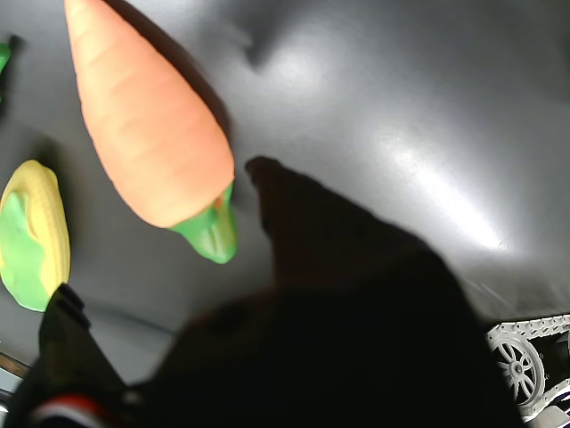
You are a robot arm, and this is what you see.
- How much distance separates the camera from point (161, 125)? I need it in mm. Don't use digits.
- one hundred thirty-eight millimetres
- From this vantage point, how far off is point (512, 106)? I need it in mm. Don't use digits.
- one hundred sixty-one millimetres
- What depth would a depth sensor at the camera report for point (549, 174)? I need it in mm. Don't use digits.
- one hundred ninety-two millimetres
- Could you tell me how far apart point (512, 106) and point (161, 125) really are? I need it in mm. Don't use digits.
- one hundred seventy millimetres
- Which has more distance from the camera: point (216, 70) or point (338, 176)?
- point (338, 176)
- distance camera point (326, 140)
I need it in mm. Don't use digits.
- one hundred eighty millimetres
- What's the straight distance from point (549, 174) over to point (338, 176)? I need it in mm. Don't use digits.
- one hundred forty-five millimetres
